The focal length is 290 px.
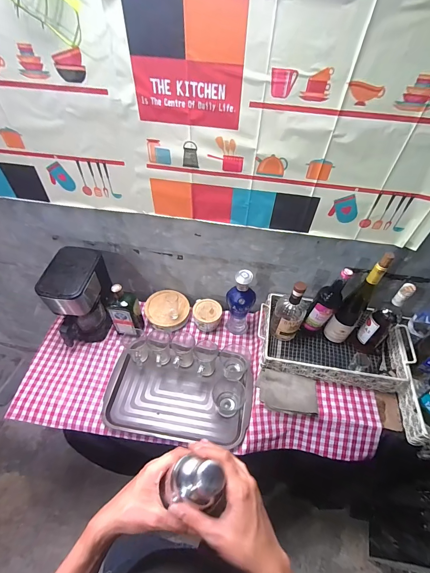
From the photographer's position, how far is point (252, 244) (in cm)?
84.8

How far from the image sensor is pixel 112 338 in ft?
3.130

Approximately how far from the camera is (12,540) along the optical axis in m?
1.085

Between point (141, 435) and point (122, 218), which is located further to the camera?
point (122, 218)

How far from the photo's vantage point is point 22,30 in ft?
1.854

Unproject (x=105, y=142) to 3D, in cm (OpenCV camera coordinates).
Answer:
(-25.6, -32.9, 70.6)

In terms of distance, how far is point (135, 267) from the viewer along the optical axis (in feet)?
3.237

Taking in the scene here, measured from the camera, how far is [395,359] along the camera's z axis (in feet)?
2.760

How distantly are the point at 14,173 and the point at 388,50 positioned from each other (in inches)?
34.51

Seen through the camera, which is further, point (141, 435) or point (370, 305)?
point (370, 305)

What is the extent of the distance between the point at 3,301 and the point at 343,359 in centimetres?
146.1

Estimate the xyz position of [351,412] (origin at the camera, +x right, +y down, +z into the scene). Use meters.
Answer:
(0.383, 0.357, 0.772)

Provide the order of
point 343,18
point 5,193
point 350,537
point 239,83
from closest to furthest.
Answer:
point 343,18 < point 239,83 < point 5,193 < point 350,537

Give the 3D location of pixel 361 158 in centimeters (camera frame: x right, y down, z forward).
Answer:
(30.8, -26.3, 63.6)

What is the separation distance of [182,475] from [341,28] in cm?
71.7

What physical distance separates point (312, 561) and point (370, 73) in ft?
5.171

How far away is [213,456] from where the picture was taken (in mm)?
350

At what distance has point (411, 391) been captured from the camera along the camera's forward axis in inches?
29.94

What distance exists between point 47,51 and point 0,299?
3.624 ft

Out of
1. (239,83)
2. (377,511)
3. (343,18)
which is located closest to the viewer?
(343,18)

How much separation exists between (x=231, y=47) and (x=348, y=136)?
275 mm

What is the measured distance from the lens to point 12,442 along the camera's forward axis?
4.294 ft

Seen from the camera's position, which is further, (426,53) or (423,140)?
(423,140)
